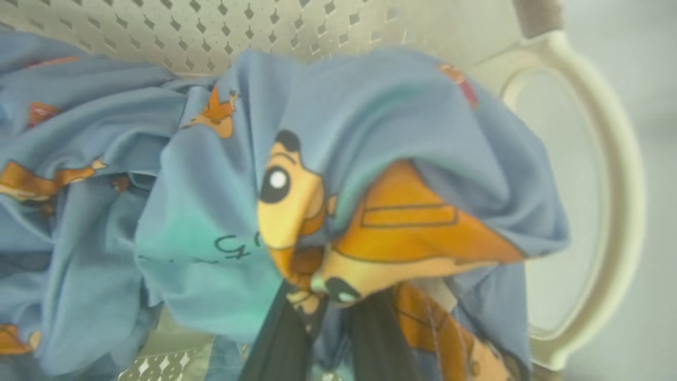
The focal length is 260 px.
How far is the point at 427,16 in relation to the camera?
193 mm

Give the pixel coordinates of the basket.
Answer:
[133, 24]

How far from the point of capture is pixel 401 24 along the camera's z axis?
0.20m

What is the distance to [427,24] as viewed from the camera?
0.20 m

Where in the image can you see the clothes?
[370,121]

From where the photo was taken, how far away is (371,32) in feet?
0.67

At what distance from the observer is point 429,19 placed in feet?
0.65
